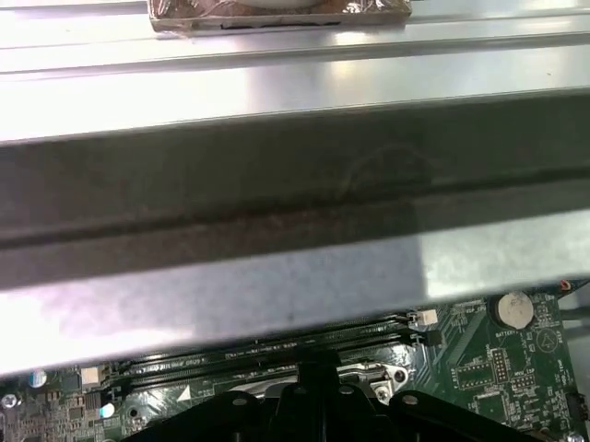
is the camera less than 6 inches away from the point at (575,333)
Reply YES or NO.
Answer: NO
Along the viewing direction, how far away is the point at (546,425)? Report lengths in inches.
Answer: 7 inches
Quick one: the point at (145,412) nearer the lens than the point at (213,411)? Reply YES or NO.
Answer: NO
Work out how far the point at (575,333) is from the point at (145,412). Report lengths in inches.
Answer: 9 inches
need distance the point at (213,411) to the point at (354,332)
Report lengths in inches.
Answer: 4 inches
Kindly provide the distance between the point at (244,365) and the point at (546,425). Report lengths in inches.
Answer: 6 inches
